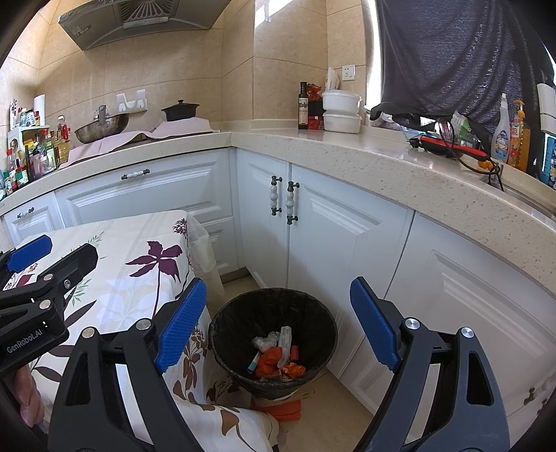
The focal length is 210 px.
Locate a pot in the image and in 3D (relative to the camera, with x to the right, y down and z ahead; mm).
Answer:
(179, 111), at (-486, -553, 863)

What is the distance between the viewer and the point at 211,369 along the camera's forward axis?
1.305ft

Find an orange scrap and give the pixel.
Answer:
(284, 408)

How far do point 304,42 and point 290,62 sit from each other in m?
0.163

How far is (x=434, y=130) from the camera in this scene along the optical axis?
59.3 centimetres

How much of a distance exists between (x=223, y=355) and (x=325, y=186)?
0.420 metres

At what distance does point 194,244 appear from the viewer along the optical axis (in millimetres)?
583

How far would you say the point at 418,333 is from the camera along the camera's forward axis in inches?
2.56

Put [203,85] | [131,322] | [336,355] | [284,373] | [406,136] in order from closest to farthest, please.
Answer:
[131,322]
[284,373]
[336,355]
[406,136]
[203,85]

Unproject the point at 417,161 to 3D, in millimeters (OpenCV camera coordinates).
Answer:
(205, -92, 260)

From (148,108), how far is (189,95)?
269mm

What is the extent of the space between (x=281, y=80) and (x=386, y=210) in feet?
2.868

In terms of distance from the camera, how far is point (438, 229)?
249 mm

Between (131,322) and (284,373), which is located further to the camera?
(284,373)

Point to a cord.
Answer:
(448, 147)

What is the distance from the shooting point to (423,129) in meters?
0.631

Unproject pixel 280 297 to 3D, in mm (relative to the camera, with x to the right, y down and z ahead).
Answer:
(3, 187, 531)

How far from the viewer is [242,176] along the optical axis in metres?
0.861

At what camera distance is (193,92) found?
3.545ft

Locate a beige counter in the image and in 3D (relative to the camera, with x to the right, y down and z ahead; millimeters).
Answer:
(347, 146), at (118, -134, 340)

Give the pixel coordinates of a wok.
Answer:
(102, 126)

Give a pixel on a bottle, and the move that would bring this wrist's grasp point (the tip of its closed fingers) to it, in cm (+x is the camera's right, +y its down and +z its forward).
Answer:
(304, 106), offset (11.5, -57.7, 74.4)

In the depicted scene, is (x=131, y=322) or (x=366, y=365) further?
(x=366, y=365)
